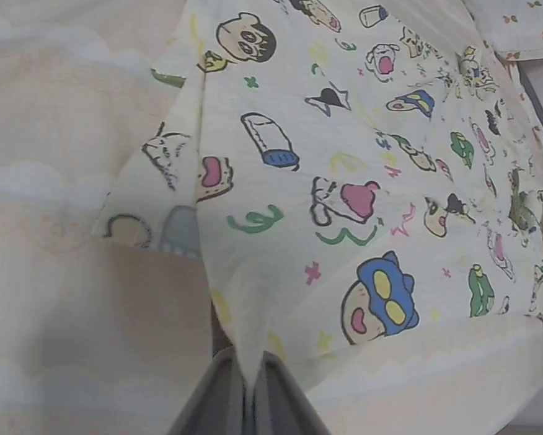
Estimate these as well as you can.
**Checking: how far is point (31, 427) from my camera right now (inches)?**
3.3in

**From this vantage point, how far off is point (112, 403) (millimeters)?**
103mm

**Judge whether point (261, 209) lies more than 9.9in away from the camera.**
no

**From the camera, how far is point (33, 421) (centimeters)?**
8.6cm

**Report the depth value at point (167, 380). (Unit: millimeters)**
116mm

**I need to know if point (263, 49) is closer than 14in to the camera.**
yes

